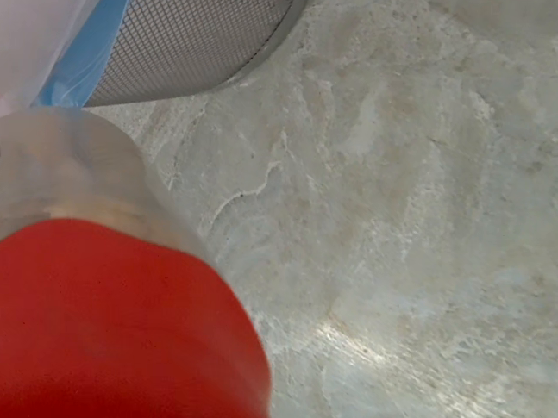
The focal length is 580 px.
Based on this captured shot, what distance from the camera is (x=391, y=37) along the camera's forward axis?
36.0cm

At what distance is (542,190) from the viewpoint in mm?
338

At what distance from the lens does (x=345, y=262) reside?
392 millimetres

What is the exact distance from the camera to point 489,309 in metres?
0.36

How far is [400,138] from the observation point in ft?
1.20

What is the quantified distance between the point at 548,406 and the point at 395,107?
0.15 meters

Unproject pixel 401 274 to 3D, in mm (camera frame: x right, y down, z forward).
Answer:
(61, 33, 376)

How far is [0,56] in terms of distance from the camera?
0.19m

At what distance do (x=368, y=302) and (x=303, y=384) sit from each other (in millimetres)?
72

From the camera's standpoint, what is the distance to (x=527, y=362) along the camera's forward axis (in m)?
0.35

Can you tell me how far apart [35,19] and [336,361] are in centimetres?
28.5

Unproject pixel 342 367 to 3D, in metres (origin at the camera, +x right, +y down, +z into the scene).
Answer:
(0.031, 0.089, 0.402)

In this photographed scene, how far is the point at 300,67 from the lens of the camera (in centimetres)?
39.1

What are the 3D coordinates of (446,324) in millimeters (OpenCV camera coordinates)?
(81, 56, 369)

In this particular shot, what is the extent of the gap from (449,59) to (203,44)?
12.9 centimetres

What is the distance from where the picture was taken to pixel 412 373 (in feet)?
1.25

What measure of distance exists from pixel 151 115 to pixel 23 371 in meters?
0.41
